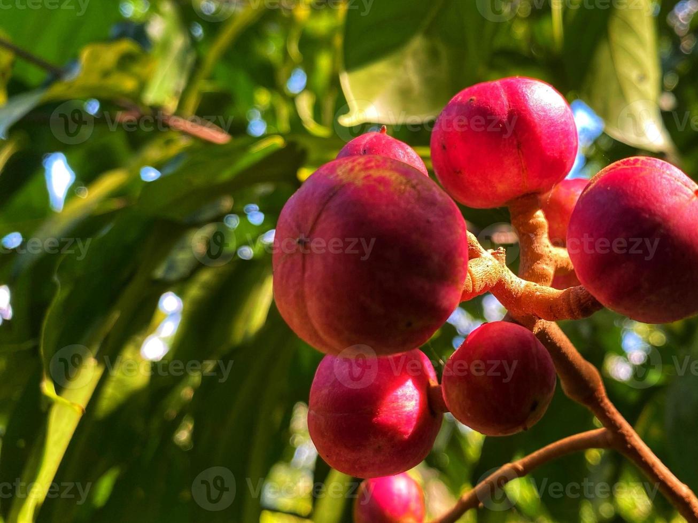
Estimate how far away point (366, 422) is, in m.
0.18
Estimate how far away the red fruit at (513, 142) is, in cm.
18.1
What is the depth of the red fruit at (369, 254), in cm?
13.9
